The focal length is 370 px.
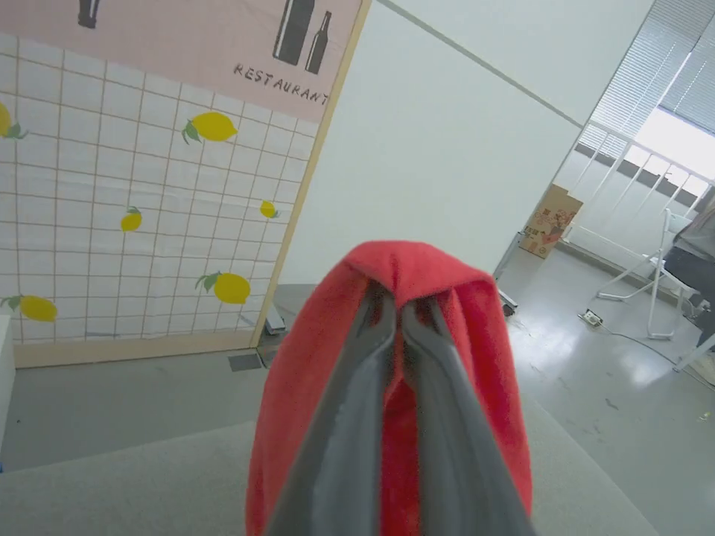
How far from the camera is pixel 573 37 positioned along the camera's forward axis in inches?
43.36

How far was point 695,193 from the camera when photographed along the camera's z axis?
2.917 m

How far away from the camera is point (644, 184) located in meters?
3.011

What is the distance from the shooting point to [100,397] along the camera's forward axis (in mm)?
741

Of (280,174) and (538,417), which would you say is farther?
(280,174)

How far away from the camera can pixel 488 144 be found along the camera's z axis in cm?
119.7

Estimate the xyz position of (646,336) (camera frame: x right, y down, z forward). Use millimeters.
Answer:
(1856, 441, 2179)

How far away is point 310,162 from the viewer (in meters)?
0.730

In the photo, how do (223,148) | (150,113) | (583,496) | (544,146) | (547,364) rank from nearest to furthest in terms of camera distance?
(583,496), (150,113), (223,148), (544,146), (547,364)

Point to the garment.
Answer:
[474, 356]

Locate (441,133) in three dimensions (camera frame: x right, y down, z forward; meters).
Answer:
(0.254, -0.411, 1.071)

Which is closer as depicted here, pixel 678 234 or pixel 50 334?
pixel 50 334

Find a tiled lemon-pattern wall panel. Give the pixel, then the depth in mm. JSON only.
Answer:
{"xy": [94, 201], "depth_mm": 601}

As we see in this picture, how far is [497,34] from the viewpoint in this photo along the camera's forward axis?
3.161ft

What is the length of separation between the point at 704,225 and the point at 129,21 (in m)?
2.865

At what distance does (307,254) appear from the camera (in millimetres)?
1106

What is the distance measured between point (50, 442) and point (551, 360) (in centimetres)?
170.8

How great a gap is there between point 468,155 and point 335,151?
1.627 ft

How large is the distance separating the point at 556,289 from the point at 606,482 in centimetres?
206.8
